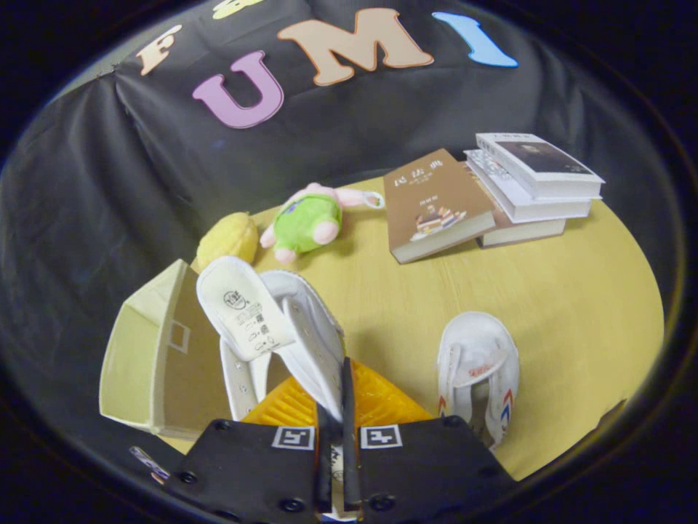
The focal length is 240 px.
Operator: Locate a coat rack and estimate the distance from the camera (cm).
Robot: I can't see the coat rack here.
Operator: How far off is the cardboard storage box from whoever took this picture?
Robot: I'd say 15.8 cm.
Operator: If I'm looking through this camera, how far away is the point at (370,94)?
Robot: It's about 51.9 cm away.
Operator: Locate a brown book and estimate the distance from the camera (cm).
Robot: (435,204), 34.4 cm
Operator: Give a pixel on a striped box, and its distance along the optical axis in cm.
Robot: The camera can't see the striped box from here.
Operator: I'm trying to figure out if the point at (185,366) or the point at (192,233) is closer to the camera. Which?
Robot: That's the point at (185,366).
